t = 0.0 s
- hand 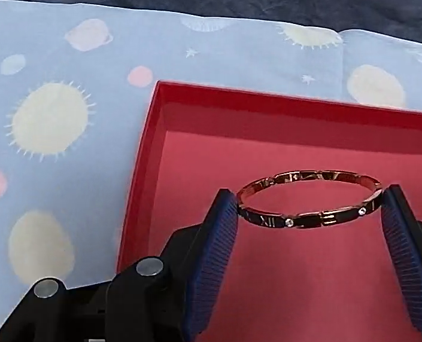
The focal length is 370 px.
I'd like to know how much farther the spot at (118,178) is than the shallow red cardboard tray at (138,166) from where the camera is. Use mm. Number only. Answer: 48
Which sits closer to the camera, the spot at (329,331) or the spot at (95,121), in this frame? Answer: spot at (329,331)
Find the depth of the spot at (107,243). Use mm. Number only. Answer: 207
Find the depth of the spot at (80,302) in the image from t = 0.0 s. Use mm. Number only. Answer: 85
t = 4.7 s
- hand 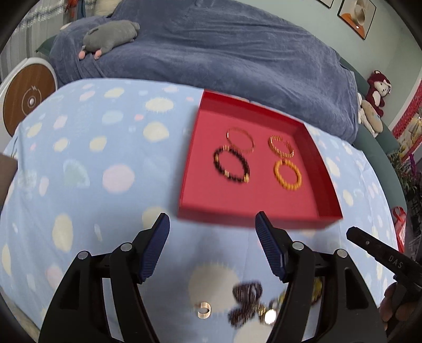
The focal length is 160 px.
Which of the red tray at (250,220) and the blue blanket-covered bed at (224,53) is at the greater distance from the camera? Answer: blue blanket-covered bed
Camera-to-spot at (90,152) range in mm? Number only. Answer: 204
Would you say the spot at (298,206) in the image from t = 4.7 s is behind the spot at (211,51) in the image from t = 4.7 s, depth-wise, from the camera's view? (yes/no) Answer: No
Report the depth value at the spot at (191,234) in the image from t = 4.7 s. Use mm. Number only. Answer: 177
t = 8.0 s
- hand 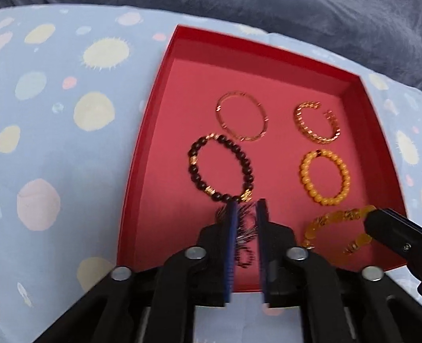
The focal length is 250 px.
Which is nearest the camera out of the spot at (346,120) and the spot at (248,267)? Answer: spot at (248,267)
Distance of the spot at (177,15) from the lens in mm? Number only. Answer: 312
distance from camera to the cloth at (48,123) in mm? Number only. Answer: 203
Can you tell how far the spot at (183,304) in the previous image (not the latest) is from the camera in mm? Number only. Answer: 126
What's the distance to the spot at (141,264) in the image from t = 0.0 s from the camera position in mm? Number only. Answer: 90
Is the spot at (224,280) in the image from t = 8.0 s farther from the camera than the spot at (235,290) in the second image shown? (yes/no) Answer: No
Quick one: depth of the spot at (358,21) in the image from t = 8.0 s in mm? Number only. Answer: 620
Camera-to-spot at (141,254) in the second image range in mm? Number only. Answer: 68
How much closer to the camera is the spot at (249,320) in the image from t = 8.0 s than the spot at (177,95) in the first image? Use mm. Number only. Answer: 37
